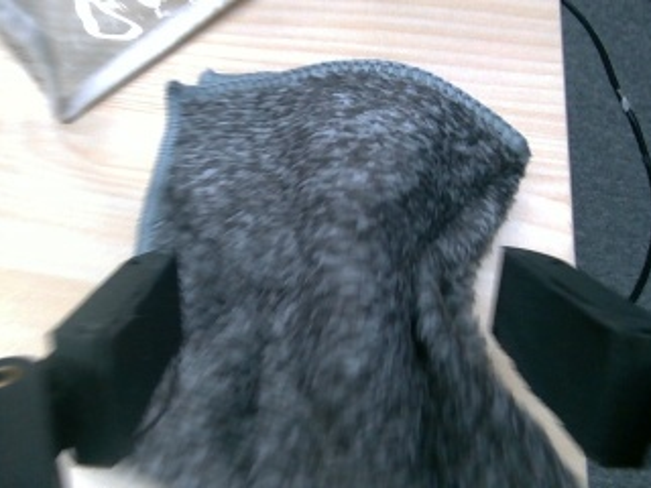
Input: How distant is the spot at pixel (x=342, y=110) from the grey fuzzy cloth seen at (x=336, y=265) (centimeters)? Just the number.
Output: 4.8
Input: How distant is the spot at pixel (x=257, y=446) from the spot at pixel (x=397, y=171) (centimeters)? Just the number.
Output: 8.6
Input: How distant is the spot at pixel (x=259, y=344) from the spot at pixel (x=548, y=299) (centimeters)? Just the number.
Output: 8.4
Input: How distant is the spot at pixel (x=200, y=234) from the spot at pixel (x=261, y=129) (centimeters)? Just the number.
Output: 4.5
